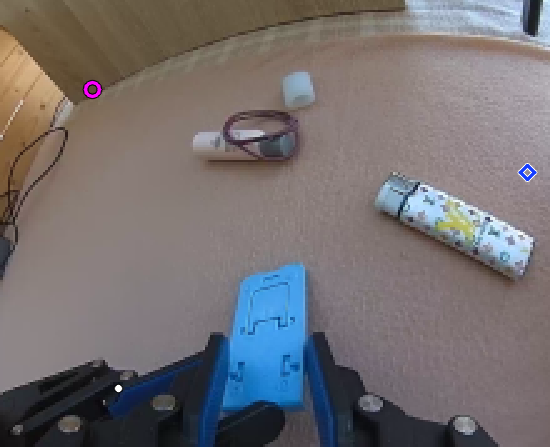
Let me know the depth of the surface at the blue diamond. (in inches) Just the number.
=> 5.1
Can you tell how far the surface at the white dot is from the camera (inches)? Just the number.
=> 4.3
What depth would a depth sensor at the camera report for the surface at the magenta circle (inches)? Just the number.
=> 17.1
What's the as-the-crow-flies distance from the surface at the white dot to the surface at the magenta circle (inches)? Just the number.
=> 19.8
